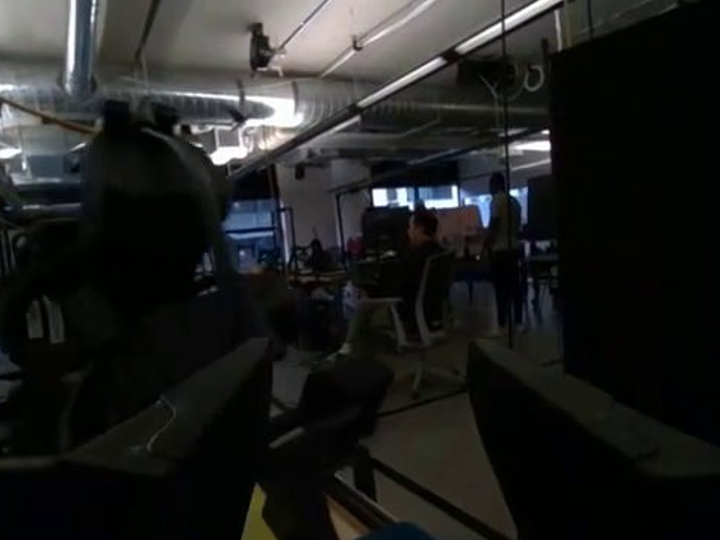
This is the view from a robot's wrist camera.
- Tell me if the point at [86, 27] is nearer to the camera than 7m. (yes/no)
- Yes.
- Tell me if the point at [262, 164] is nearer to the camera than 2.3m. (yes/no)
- No.
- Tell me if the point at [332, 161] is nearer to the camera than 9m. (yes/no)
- Yes.
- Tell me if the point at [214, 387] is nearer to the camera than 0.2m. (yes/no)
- Yes.
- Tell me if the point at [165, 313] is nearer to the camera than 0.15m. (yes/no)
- No.
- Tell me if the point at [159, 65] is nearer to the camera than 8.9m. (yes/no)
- Yes.
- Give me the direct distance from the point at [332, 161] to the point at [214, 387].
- approx 5.72m
